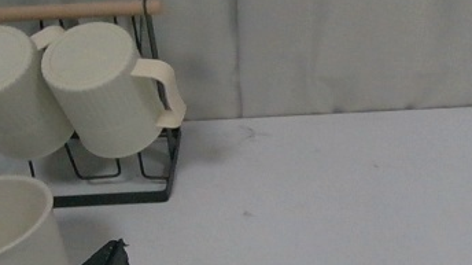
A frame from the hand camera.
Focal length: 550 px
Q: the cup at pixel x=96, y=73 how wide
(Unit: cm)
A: Around 8.4 cm, I'd say.
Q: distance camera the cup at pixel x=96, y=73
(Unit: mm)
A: About 421 mm.
